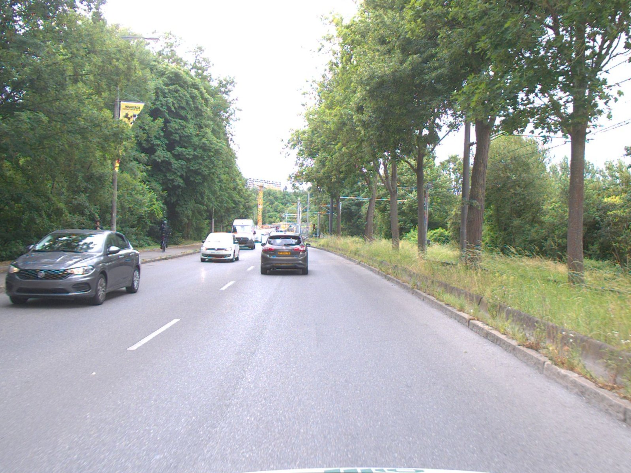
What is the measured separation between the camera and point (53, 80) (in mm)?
22281

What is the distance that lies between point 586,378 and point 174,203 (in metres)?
48.3

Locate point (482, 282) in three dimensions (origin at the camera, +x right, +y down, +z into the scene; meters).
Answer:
(3.41, 0.88, 12.83)

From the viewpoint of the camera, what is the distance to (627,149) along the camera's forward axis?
1368 inches

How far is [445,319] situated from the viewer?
11479 mm

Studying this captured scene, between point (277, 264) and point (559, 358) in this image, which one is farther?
point (277, 264)

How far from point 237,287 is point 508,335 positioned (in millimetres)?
9893

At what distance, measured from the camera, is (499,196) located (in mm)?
56019

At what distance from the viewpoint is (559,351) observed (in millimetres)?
7093

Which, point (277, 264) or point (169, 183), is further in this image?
point (169, 183)

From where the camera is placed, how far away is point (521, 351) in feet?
26.6

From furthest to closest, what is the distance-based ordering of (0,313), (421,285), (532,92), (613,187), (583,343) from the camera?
(613,187)
(421,285)
(532,92)
(0,313)
(583,343)

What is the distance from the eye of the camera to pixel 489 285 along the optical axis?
486 inches

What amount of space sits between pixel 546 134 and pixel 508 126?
1.57 meters

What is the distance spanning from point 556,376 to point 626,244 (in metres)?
33.5

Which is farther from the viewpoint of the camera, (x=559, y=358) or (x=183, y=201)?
(x=183, y=201)

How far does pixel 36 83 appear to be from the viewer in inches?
858

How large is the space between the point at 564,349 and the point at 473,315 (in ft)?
11.5

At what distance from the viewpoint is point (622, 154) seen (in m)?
35.2

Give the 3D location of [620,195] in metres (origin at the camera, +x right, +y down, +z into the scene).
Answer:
(18.27, -2.31, 37.39)

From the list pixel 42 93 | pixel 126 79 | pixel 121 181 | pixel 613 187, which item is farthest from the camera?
pixel 613 187

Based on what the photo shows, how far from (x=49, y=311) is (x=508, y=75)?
9.63m

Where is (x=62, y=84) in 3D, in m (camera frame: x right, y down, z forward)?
(-7.83, -4.50, 20.05)
